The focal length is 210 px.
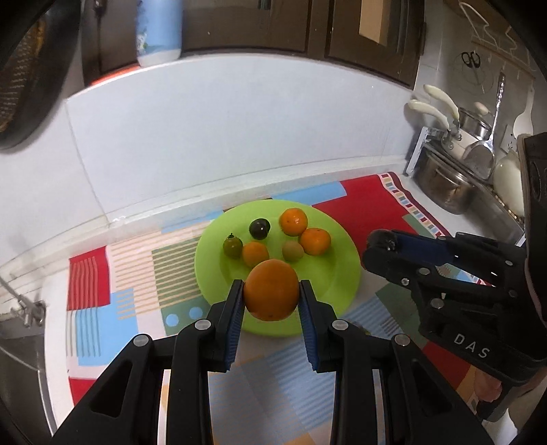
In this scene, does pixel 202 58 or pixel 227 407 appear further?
pixel 202 58

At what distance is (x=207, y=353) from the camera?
65mm

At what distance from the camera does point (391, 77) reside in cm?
35.5

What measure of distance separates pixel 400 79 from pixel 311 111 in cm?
36.1

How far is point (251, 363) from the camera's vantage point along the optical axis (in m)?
0.188

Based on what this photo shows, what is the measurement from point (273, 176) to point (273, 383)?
302mm

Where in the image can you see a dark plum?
(259, 228)

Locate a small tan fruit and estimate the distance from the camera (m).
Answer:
(292, 250), 0.268 m

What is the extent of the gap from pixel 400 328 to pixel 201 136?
0.364 metres

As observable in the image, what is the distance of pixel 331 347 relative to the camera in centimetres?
6.9

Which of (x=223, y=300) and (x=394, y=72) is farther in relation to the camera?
(x=394, y=72)

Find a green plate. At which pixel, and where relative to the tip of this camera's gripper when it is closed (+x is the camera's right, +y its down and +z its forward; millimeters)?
[328, 291], offset (70, 37, 112)

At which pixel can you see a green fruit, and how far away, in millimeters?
(232,246), 263 millimeters

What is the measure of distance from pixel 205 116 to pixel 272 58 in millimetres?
120

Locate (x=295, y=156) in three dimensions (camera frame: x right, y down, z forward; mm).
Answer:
(41, -130, 341)

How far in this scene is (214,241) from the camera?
0.914ft

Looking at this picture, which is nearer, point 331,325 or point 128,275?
point 331,325

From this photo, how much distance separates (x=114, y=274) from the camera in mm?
240

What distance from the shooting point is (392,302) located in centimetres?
24.2

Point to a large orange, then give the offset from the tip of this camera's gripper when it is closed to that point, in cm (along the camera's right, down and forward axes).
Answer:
[271,289], offset (0.1, -0.8, -3.4)

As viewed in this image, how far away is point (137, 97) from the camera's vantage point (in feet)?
0.554

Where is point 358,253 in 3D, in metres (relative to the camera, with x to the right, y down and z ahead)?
(0.134, 0.033, 0.299)
